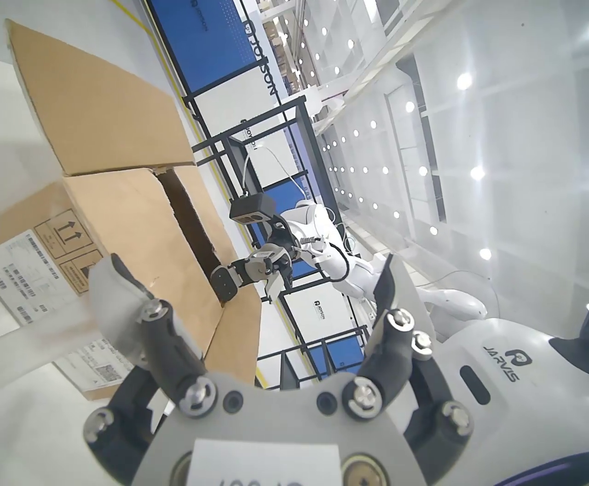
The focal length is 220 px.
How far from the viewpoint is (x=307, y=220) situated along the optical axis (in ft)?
1.430

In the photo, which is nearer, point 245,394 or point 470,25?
point 245,394

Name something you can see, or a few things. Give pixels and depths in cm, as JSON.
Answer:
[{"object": "box", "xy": [128, 215], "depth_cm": 21.8}]

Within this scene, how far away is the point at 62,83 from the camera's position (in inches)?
6.65

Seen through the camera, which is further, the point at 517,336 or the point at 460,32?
the point at 460,32

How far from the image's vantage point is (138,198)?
238 millimetres

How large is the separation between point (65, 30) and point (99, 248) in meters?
2.047

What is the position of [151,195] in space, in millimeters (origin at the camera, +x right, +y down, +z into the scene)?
(-156, -62, 260)

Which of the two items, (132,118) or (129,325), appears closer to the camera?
(129,325)

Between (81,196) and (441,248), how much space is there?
248.33 inches

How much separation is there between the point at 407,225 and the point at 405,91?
9.805 ft

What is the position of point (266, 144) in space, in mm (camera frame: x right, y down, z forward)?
(-200, -1355, 2884)

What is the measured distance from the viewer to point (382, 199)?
593.3cm

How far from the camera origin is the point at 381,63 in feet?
14.286

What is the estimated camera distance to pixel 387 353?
0.226 feet

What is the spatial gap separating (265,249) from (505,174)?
519.7 cm

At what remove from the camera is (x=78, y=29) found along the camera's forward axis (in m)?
1.267

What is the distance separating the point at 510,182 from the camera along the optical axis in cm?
352.7
